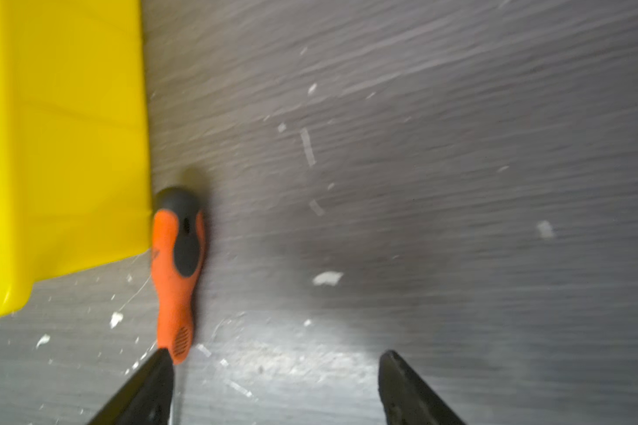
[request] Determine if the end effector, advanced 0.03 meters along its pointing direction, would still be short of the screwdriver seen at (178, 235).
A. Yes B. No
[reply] A.
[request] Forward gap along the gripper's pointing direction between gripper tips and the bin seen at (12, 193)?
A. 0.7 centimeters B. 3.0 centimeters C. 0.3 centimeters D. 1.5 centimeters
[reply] B.
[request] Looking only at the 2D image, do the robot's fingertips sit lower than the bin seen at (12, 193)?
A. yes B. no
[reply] A.
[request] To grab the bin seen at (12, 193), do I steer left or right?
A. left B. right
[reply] A.
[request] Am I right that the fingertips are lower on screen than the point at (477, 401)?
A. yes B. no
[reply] B.
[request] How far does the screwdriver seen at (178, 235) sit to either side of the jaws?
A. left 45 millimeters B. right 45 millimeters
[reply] A.
